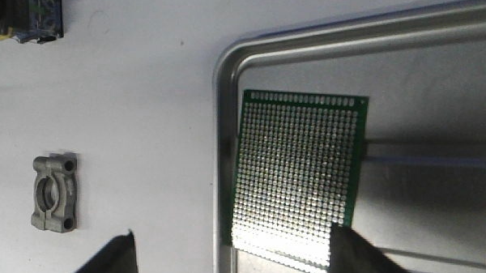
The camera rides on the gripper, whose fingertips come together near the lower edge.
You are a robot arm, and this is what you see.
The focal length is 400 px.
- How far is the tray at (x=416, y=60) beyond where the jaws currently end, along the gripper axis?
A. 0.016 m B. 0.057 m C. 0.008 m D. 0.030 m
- B.
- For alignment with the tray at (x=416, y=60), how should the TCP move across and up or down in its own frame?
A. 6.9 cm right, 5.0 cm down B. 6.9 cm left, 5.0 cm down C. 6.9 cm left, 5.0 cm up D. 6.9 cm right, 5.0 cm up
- D.
